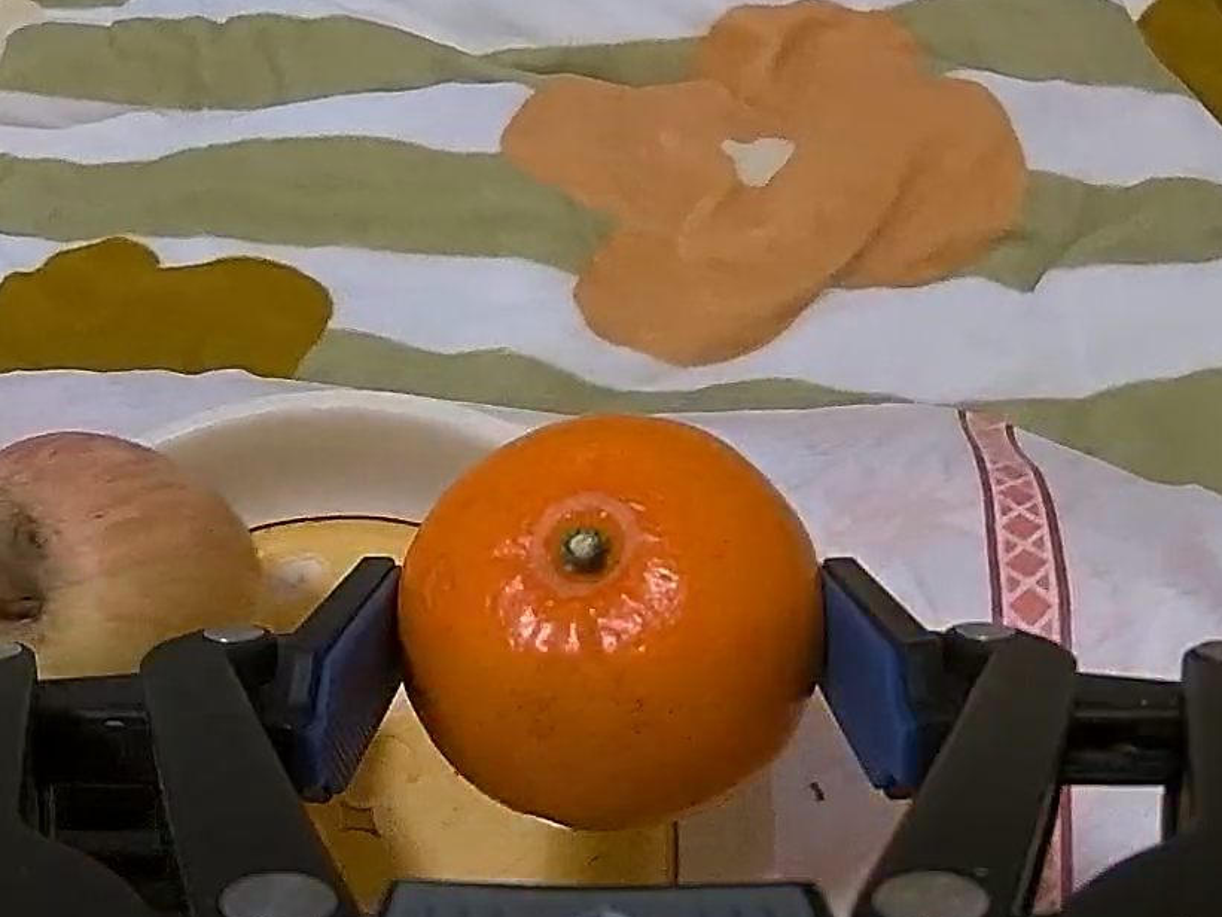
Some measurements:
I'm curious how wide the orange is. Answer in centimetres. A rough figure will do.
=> 5
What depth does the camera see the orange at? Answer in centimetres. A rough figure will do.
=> 12
